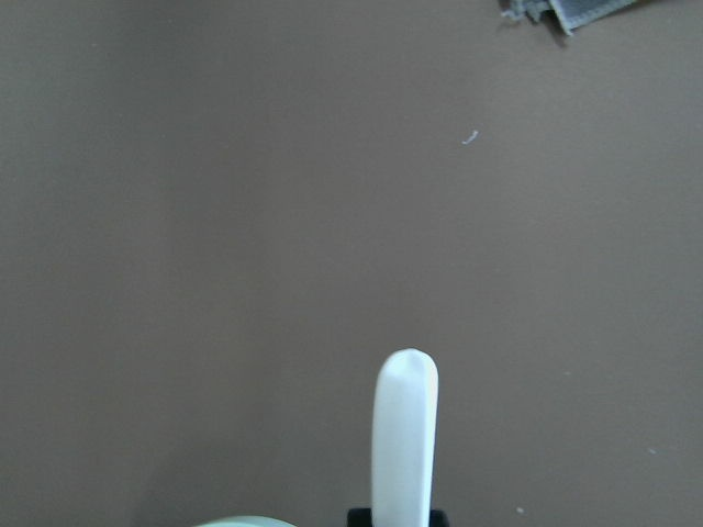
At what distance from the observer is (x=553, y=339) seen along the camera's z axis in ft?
0.927

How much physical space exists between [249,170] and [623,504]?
28.7 centimetres

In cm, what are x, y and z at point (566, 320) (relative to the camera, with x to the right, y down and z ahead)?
(11.9, 3.2, 28.3)

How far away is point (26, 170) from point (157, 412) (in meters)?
0.198

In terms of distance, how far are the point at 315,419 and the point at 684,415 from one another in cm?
20.0

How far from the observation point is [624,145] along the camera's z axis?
289 millimetres

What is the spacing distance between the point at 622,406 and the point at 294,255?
20.3cm

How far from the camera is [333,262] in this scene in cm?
31.1

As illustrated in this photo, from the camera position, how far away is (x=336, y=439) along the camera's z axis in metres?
0.297

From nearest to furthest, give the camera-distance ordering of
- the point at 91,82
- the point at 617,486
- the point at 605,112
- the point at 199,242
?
the point at 617,486 → the point at 605,112 → the point at 199,242 → the point at 91,82

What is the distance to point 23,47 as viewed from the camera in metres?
0.375

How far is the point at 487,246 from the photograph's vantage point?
0.969ft

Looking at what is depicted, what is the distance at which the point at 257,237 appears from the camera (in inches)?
12.68

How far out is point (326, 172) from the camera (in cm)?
31.9

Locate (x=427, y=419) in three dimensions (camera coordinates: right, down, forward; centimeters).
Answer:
(2.2, 4.6, 14.7)

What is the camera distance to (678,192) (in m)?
0.280

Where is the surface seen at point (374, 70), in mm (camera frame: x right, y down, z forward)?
(13, -121, 322)

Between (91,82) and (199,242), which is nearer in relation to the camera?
(199,242)

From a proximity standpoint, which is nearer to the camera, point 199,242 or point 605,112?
point 605,112

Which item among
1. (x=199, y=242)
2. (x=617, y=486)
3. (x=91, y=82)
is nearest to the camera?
(x=617, y=486)

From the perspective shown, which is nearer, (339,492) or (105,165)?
(339,492)

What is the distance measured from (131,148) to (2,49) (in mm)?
142

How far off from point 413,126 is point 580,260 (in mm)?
125
